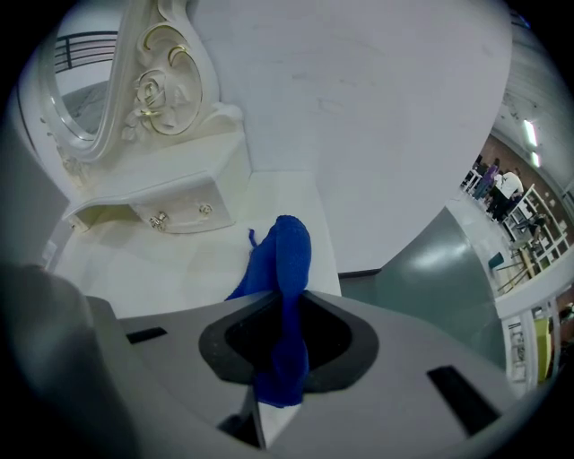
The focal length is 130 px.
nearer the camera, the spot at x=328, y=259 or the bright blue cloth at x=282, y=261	The bright blue cloth at x=282, y=261.
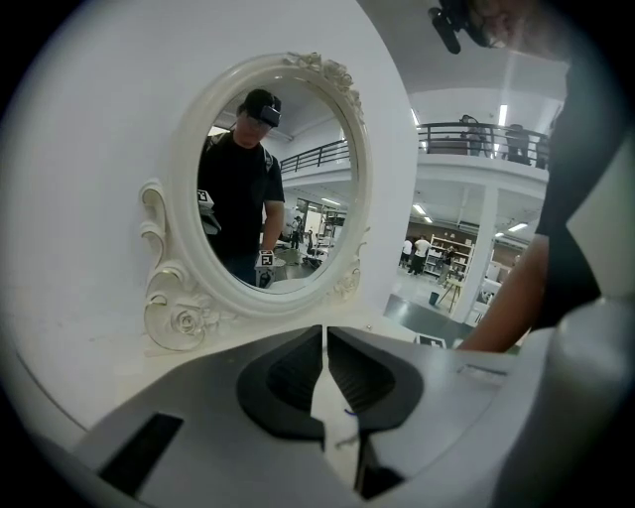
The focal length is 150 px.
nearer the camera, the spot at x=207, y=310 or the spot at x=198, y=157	The spot at x=198, y=157.
